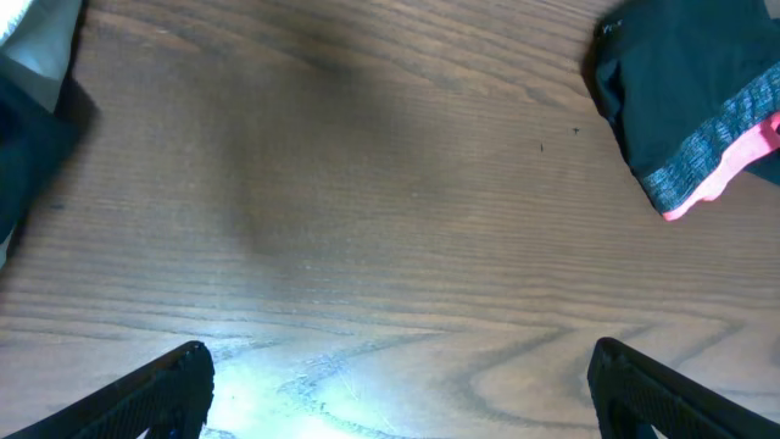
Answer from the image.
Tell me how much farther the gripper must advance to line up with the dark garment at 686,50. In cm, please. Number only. 28.5
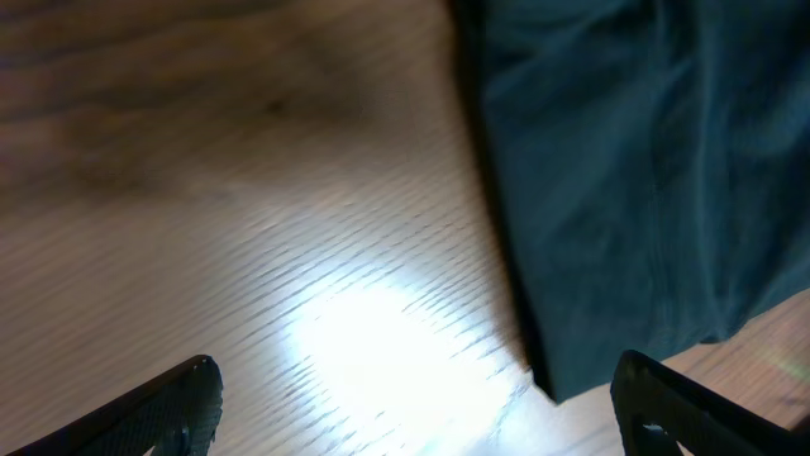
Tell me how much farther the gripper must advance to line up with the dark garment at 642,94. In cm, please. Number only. 13.3
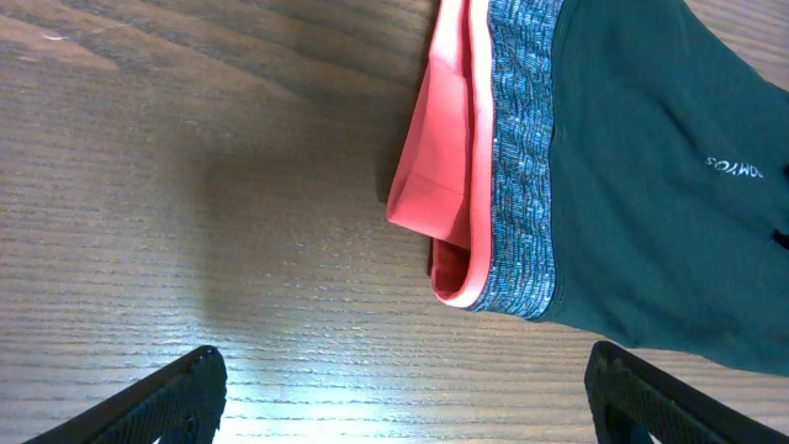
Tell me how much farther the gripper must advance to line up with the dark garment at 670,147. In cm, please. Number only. 15.6
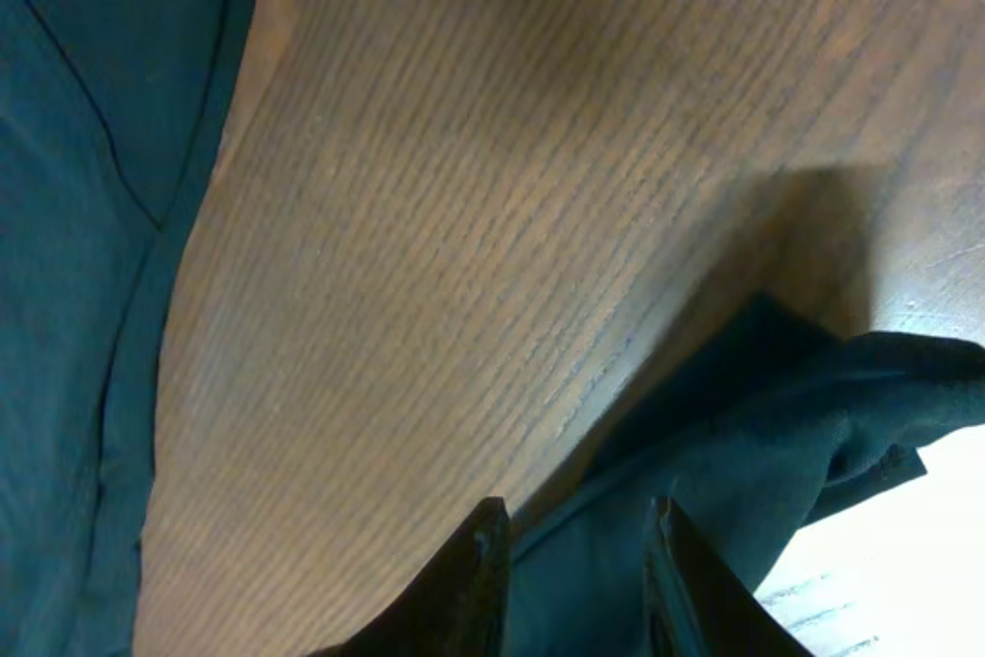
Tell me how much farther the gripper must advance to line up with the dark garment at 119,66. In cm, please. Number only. 12.3
